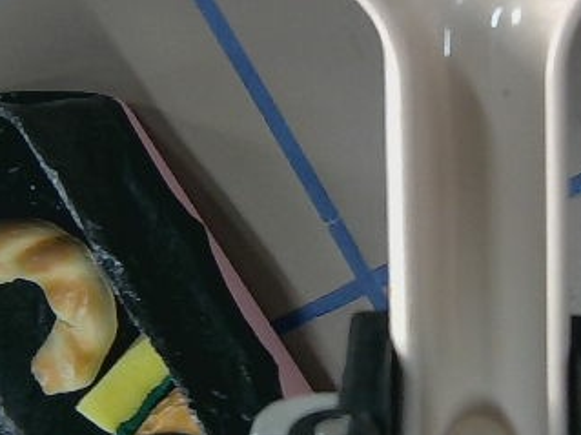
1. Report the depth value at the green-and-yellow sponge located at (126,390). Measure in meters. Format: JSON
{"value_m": 0.461}
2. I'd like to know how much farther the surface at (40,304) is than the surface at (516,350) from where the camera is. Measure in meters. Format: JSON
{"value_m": 0.339}
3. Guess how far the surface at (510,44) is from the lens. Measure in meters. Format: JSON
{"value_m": 0.148}
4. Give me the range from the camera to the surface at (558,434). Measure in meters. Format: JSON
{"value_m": 0.142}
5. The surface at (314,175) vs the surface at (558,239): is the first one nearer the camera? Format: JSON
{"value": false}
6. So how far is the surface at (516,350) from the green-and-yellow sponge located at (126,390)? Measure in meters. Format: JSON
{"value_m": 0.343}
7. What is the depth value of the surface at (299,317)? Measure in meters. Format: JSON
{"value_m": 0.458}
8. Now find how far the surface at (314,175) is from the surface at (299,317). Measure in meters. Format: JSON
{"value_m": 0.078}
